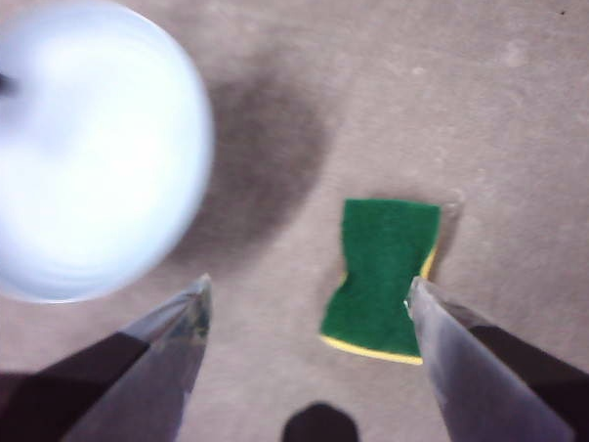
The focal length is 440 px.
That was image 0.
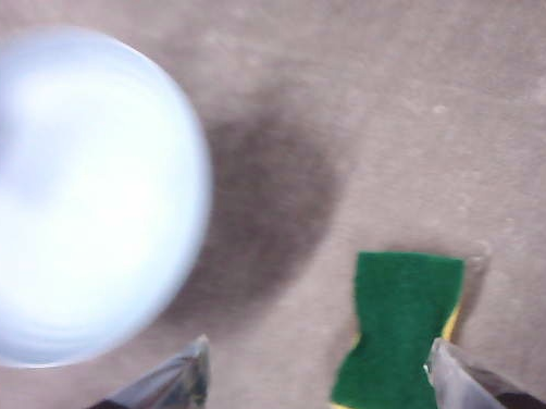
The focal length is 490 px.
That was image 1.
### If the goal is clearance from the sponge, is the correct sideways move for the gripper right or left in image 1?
left

